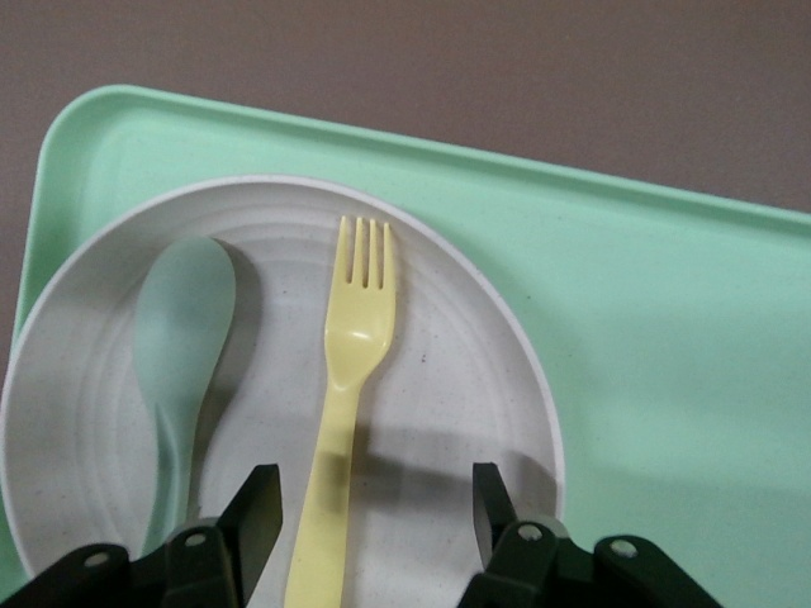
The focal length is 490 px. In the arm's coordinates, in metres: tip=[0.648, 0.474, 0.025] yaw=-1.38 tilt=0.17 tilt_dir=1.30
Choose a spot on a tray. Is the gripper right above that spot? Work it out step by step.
Tray: at (660, 300)
Going straight down, the gripper lands at: (386, 464)
Error right in the image ≈ 0.096 m
Error up in the image ≈ 0.060 m
Image right, in the arm's axes = (cos(yaw), sin(yaw)) = (cos(-1.38), sin(-1.38)) = (0.190, -0.982)
Image up, in the arm's axes = (-sin(yaw), cos(yaw)) = (0.982, 0.190)
Move = error right · image right + error up · image up = 0.096 · (0.190, -0.982) + 0.060 · (0.982, 0.190) = (0.077, -0.083) m
Target = tip + move = (0.648, 0.474) + (0.077, -0.083) = (0.725, 0.391) m
Length of the move = √(0.077² + (-0.083)²) = 0.113 m
Lined up (within 0.02 m)? 0.113 ≥ 0.02, so no
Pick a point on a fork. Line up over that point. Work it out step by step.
Fork: at (359, 328)
Going straight down, the gripper lands at: (386, 464)
Error right in the image ≈ -0.007 m
Error up in the image ≈ 0.051 m
Image right, in the arm's axes = (cos(yaw), sin(yaw)) = (cos(-1.38), sin(-1.38)) = (0.190, -0.982)
Image up, in the arm's axes = (-sin(yaw), cos(yaw)) = (0.982, 0.190)
Move = error right · image right + error up · image up = -0.007 · (0.190, -0.982) + 0.051 · (0.982, 0.190) = (0.049, 0.017) m
Target = tip + move = (0.648, 0.474) + (0.049, 0.017) = (0.697, 0.491) m
Length of the move = √(0.049² + 0.017²) = 0.052 m
Lined up already (within 0.02 m)? 0.052 ≥ 0.02, so no
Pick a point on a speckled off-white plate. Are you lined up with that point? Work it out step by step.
Speckled off-white plate: at (458, 398)
Going straight down, the gripper lands at: (386, 464)
Error right in the image ≈ 0.026 m
Error up in the image ≈ 0.024 m
Image right, in the arm's axes = (cos(yaw), sin(yaw)) = (cos(-1.38), sin(-1.38)) = (0.190, -0.982)
Image up, in the arm's axes = (-sin(yaw), cos(yaw)) = (0.982, 0.190)
Move = error right · image right + error up · image up = 0.026 · (0.190, -0.982) + 0.024 · (0.982, 0.190) = (0.029, -0.021) m
Target = tip + move = (0.648, 0.474) + (0.029, -0.021) = (0.677, 0.453) m
Length of the move = √(0.029² + (-0.021)²) = 0.036 m
Lined up (within 0.02 m)? 0.036 ≥ 0.02, so no
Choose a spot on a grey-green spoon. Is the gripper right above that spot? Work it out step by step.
Grey-green spoon: at (184, 309)
Going straight down, the gripper lands at: (386, 464)
Error right in the image ≈ -0.067 m
Error up in the image ≈ 0.059 m
Image right, in the arm's axes = (cos(yaw), sin(yaw)) = (cos(-1.38), sin(-1.38)) = (0.190, -0.982)
Image up, in the arm's axes = (-sin(yaw), cos(yaw)) = (0.982, 0.190)
Move = error right · image right + error up · image up = -0.067 · (0.190, -0.982) + 0.059 · (0.982, 0.190) = (0.045, 0.077) m
Target = tip + move = (0.648, 0.474) + (0.045, 0.077) = (0.693, 0.551) m
Length of the move = √(0.045² + 0.077²) = 0.089 m
Lined up (within 0.02 m)? 0.089 ≥ 0.02, so no
